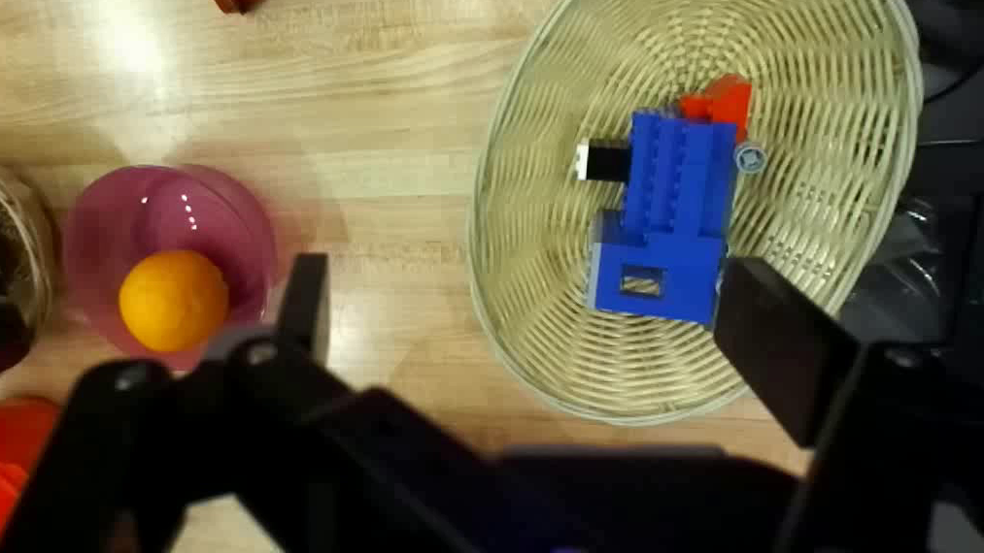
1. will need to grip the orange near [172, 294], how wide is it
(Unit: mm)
53 mm
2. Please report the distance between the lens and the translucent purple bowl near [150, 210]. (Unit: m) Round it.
0.42 m
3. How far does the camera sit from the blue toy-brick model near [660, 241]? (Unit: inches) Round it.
12 in
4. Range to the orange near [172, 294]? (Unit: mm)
362 mm
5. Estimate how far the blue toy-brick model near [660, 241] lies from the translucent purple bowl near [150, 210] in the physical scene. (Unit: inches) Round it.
11 in
